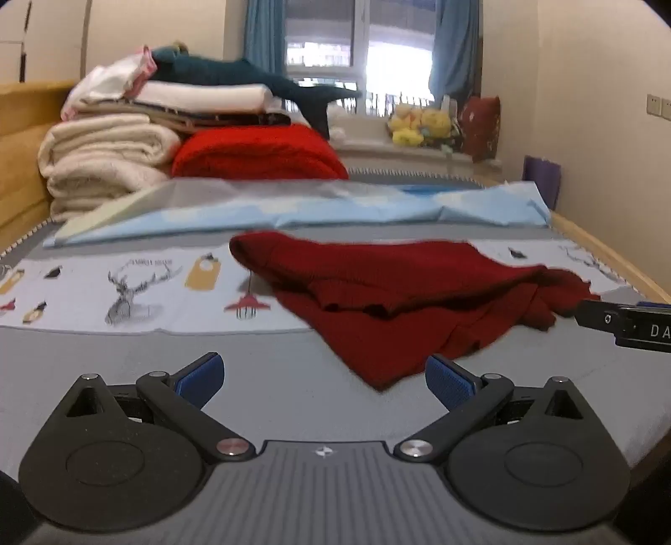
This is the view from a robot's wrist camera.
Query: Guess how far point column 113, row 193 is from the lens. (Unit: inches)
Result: 32.6 inches
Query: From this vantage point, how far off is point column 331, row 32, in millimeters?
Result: 1767 millimeters
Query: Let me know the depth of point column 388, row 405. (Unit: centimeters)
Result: 37.5 centimeters
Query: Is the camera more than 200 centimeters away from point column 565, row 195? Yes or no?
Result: No
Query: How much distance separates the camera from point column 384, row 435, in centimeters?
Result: 33.7 centimeters
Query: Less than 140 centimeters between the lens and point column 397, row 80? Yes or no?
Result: No
